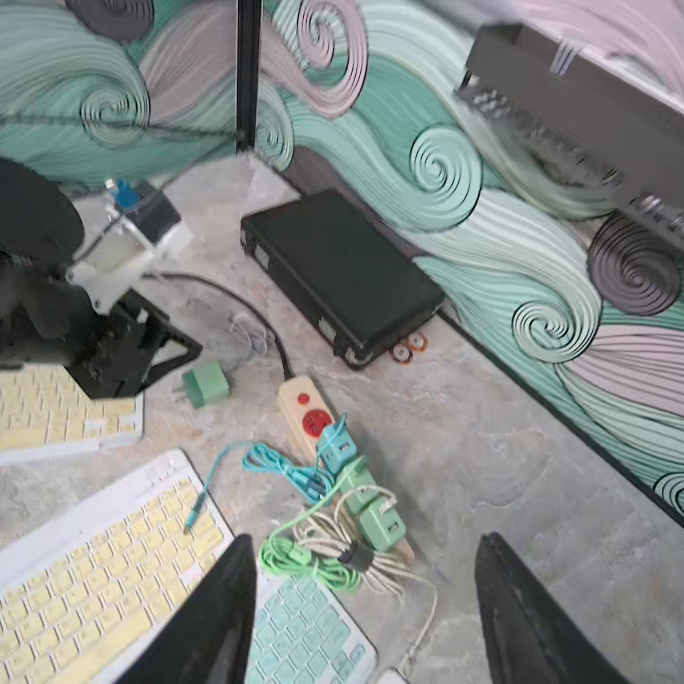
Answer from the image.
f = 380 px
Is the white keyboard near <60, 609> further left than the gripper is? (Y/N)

Y

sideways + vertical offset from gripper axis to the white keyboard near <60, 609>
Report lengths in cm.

26.5 cm to the left, 26.4 cm down

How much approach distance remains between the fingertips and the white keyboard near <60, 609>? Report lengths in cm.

13.9 cm

